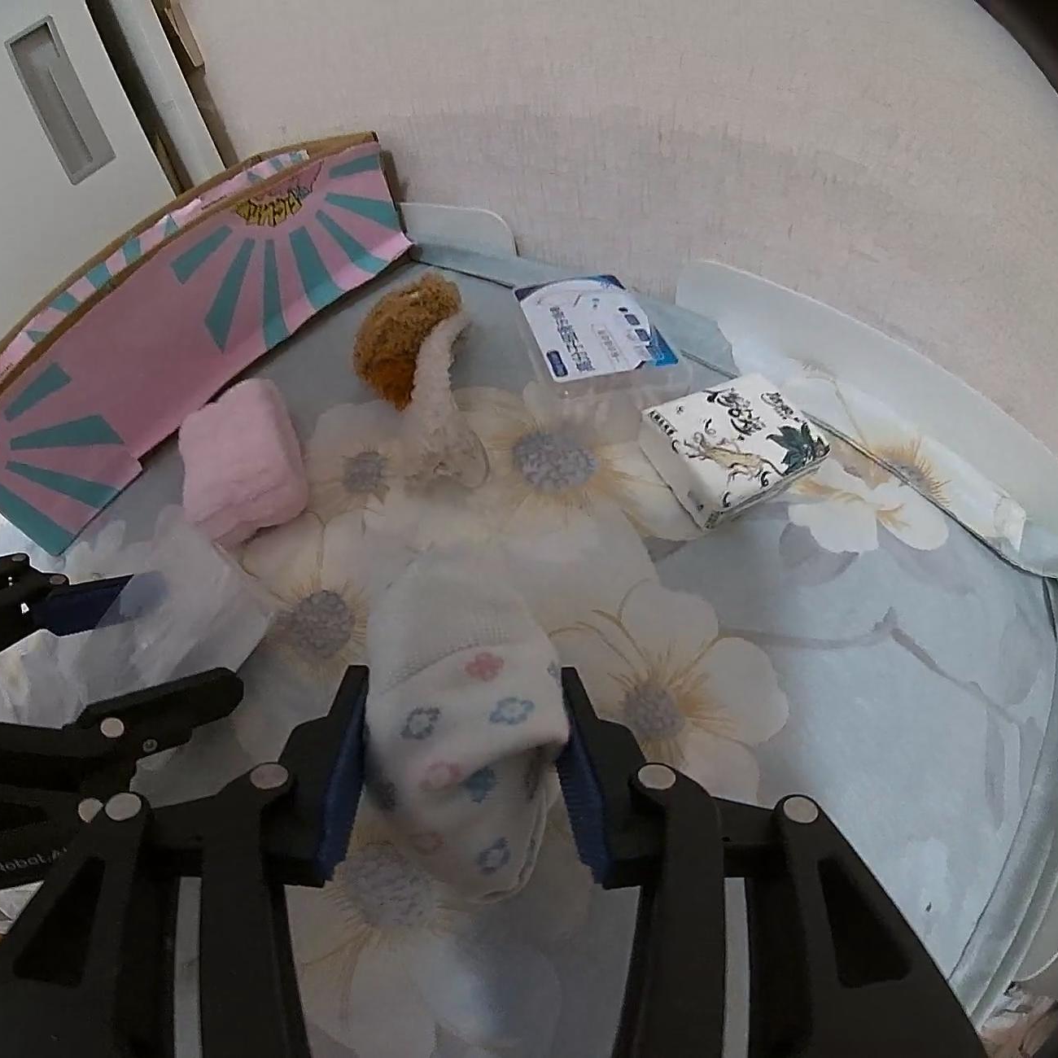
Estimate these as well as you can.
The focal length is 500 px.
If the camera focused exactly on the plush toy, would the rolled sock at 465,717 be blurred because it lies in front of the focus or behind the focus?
In front of the focus.

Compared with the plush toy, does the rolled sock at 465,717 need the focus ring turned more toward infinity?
No.

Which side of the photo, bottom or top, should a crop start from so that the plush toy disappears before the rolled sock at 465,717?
Top.

